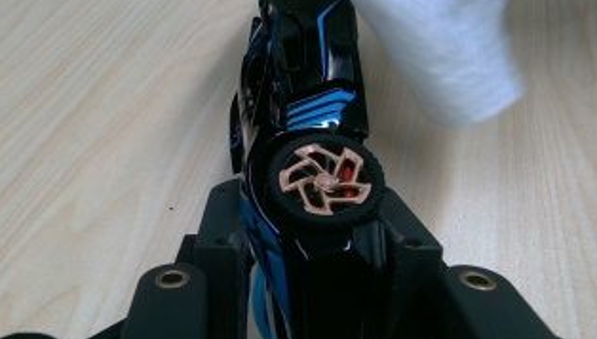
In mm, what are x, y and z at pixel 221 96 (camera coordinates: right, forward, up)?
(-36, 189, 34)

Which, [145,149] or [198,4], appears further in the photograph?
[198,4]

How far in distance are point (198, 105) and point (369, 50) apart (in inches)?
3.46

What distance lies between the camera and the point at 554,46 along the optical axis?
20.7 centimetres

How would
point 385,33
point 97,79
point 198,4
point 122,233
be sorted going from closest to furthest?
point 385,33 < point 122,233 < point 97,79 < point 198,4

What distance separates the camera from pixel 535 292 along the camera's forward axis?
5.16 inches

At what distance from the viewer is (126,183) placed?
0.16 meters

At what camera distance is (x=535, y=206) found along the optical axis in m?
0.15

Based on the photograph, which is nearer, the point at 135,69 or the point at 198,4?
the point at 135,69

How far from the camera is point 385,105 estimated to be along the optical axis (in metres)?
0.18

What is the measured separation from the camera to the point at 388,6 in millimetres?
109

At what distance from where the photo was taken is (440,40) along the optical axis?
121 millimetres

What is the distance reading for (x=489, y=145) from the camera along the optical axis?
0.553 ft

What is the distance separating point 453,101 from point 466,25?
0.073 ft

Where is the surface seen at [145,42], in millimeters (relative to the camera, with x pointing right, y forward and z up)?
(-82, 216, 68)

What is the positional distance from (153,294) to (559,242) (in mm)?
134

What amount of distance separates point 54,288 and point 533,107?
0.20 m

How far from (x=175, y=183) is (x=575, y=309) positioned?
13.8 cm

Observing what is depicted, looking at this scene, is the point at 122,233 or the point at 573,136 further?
the point at 573,136

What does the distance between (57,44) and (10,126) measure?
0.06 metres

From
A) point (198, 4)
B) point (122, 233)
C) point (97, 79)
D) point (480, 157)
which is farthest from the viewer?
point (198, 4)

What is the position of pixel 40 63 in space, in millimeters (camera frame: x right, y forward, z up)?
(-136, 207, 56)

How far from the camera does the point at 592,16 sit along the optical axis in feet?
0.73
